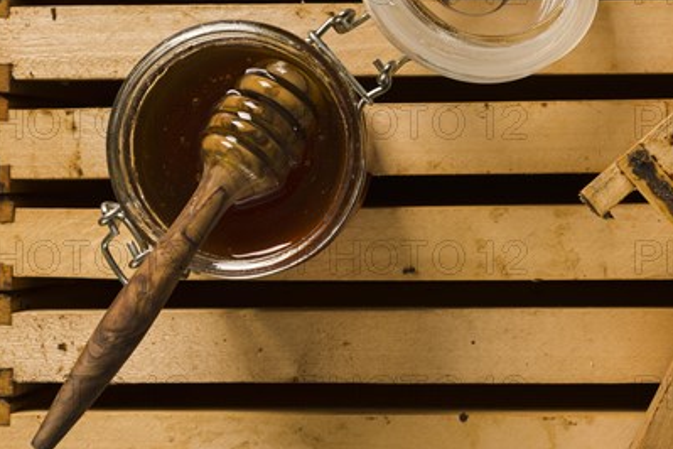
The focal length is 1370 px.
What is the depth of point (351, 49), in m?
0.526
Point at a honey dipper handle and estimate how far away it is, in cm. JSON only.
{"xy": [137, 304], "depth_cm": 43.1}
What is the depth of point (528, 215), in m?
0.531
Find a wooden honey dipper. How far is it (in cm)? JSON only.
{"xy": [228, 179], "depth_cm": 44.0}
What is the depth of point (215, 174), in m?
0.442
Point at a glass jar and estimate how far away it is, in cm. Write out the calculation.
Position in the image: (176, 159)
Opposite edges: (125, 81), (348, 216)
Size in pixels = √((348 − 125)² + (216 − 81)²) = 261 px
Real size ≈ 8.9 cm
Depth = focal length × real size ÷ size in pixels = 1370 × 8.9 ÷ 261 = 46.7 cm
